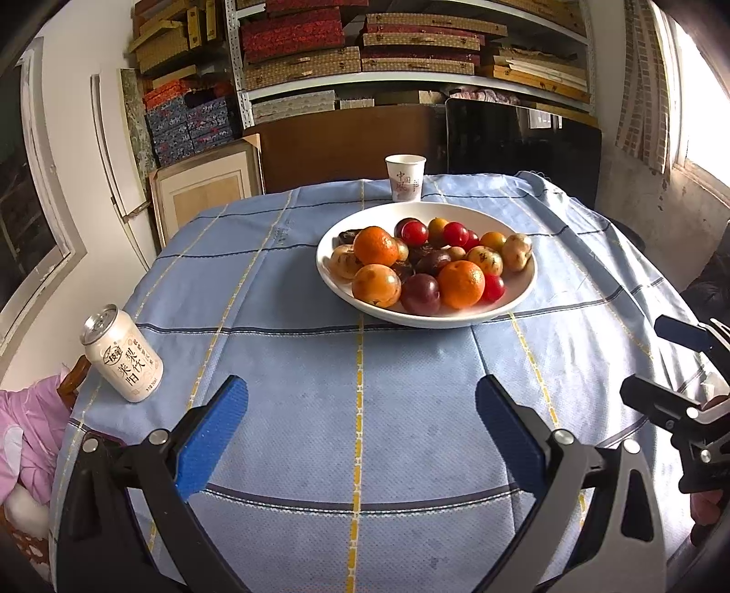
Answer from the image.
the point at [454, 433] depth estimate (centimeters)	18.3
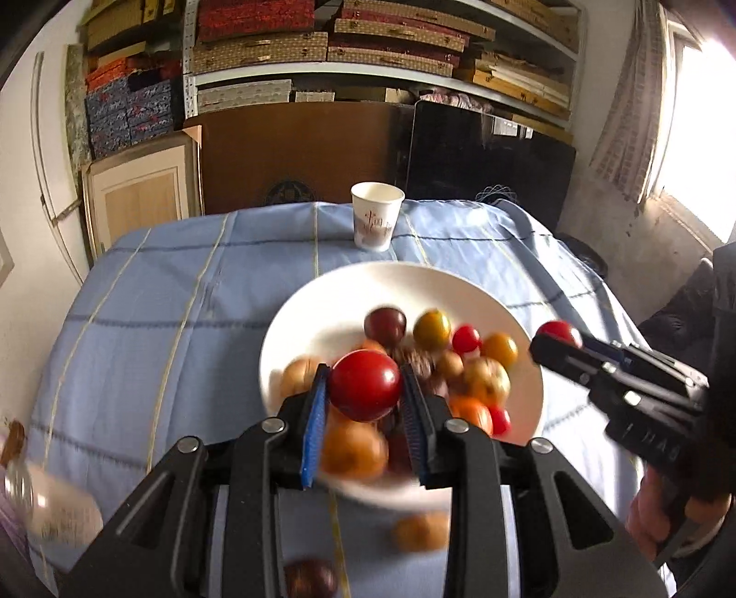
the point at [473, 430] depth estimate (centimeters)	7.5
